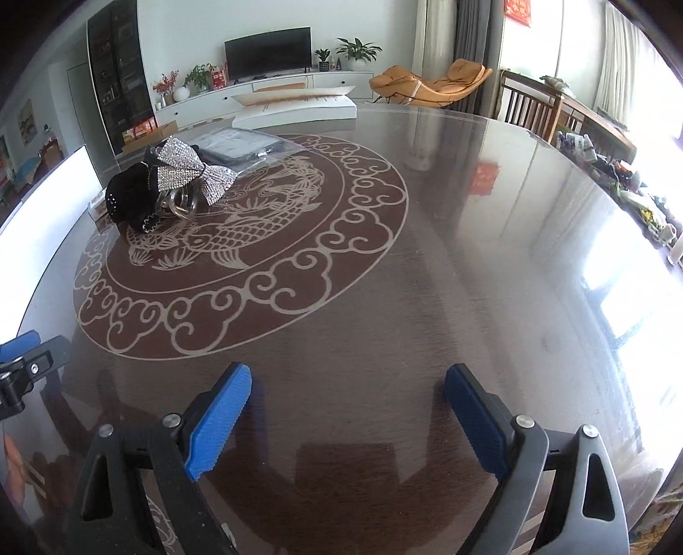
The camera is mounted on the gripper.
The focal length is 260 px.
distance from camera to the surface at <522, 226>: 19.6 centimetres
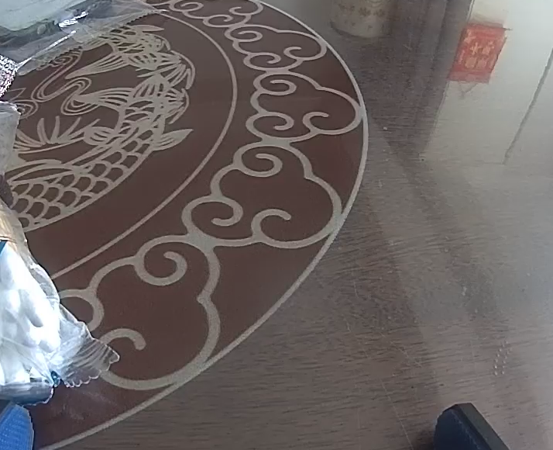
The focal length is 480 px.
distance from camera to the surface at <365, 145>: 18.9 centimetres
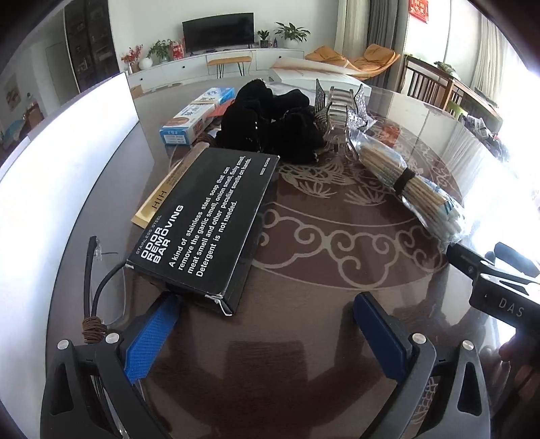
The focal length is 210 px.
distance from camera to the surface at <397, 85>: 157.1 centimetres
